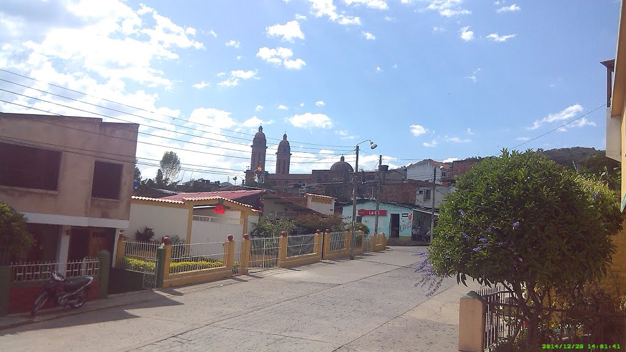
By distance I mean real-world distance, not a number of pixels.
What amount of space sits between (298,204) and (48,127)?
63.0ft

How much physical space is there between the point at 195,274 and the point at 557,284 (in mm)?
11794

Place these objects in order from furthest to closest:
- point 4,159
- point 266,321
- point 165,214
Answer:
point 165,214
point 4,159
point 266,321

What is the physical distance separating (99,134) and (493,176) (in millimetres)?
15035

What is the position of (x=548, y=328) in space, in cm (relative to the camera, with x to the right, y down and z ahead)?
(351, 228, 759)

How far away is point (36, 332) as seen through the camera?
9602 mm

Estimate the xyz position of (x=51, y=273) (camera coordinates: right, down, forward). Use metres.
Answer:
(-6.04, 2.25, 11.72)

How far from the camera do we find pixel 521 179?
7.05 meters

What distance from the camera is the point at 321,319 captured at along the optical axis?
1095 centimetres

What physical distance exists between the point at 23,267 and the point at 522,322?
10.3 metres

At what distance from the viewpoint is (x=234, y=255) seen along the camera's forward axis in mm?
18078

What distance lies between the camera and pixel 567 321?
7.33m

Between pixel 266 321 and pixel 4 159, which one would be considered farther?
pixel 4 159

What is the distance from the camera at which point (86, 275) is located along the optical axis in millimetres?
12984

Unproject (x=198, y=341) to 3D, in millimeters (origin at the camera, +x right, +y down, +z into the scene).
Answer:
(-2013, 2930, 8977)

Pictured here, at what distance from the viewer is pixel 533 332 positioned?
736 centimetres

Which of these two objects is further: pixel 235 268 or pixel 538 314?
pixel 235 268

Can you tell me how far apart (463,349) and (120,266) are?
41.6 ft

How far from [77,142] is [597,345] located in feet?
53.3

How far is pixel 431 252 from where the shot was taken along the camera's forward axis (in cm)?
783

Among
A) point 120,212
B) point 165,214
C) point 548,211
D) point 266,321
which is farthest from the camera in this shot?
point 165,214

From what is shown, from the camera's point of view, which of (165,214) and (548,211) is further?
(165,214)

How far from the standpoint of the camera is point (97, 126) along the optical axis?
18109 mm
